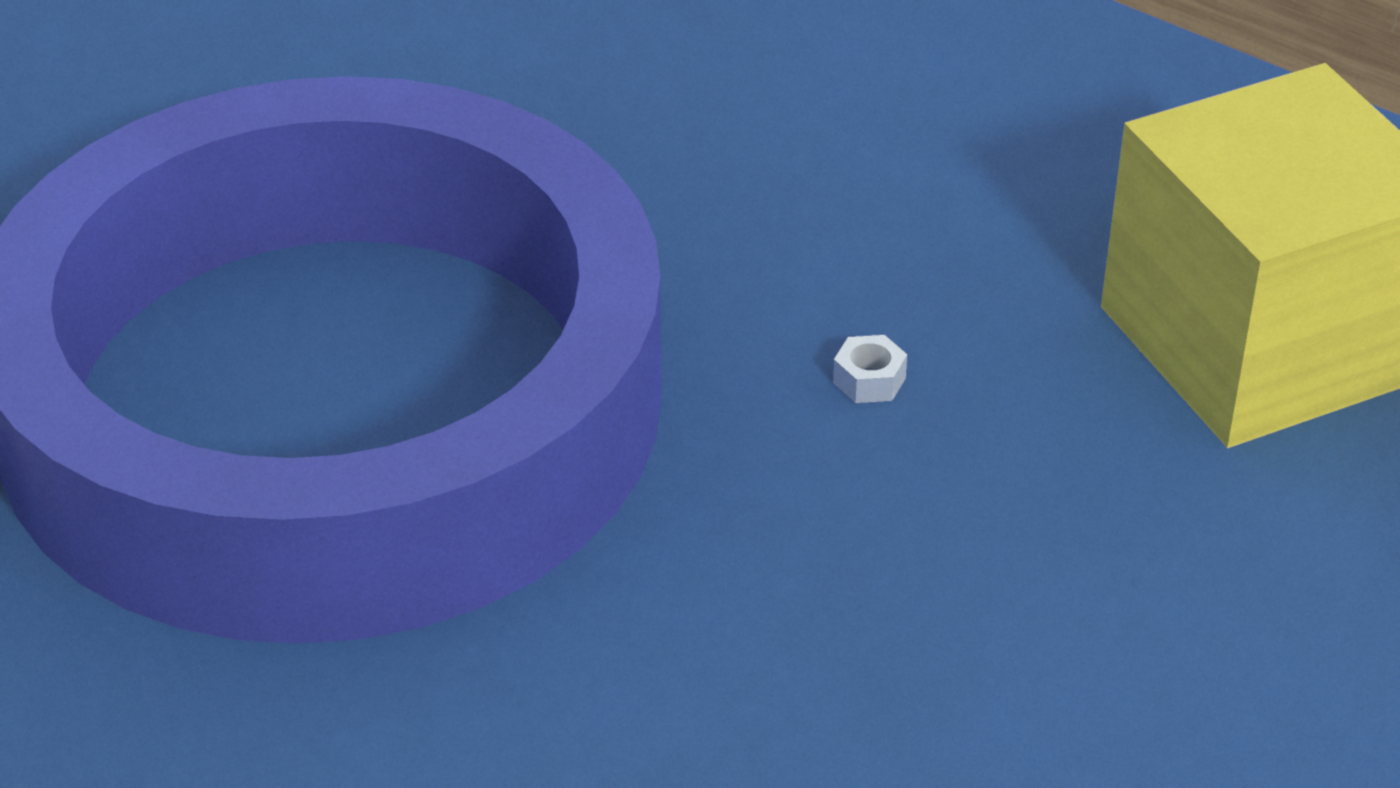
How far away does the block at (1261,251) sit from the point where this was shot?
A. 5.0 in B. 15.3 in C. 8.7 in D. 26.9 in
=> B
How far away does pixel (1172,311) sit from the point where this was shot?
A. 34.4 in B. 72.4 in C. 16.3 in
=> C
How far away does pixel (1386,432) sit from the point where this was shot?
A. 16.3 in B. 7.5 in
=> A
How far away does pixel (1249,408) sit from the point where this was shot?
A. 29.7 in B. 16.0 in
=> B
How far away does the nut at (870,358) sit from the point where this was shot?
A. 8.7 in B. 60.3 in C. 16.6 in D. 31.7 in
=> C
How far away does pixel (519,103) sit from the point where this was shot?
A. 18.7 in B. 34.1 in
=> A
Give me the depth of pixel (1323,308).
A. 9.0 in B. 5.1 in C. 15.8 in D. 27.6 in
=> C
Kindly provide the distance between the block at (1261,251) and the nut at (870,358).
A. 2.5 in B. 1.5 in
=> A
